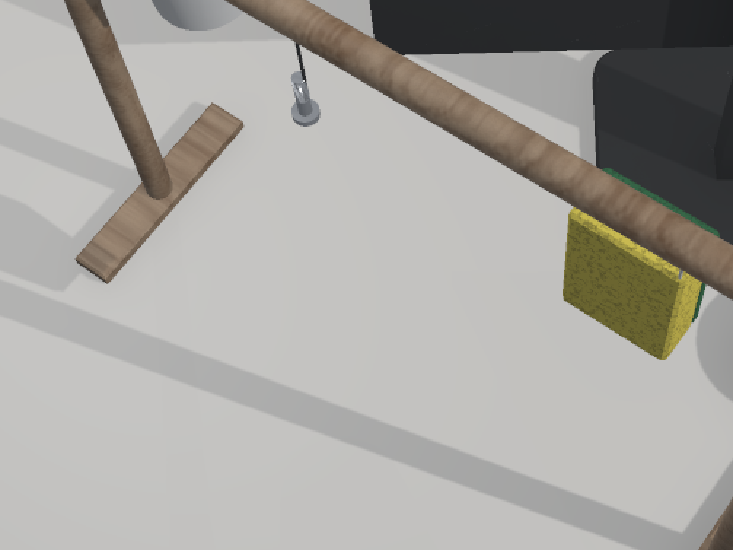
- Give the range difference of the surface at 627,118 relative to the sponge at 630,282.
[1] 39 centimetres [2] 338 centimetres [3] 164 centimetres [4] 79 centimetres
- 1
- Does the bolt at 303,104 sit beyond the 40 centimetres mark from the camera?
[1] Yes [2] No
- 1
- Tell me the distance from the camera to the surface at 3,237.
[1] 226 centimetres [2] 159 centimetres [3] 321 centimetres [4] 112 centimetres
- 4
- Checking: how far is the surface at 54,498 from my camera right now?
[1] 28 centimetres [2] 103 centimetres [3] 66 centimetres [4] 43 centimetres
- 2
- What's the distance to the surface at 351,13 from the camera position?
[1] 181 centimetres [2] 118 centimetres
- 2
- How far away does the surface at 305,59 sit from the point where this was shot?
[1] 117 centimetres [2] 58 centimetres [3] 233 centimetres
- 1
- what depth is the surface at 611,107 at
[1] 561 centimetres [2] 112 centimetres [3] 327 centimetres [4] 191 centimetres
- 2
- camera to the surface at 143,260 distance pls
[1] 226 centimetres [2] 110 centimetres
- 2
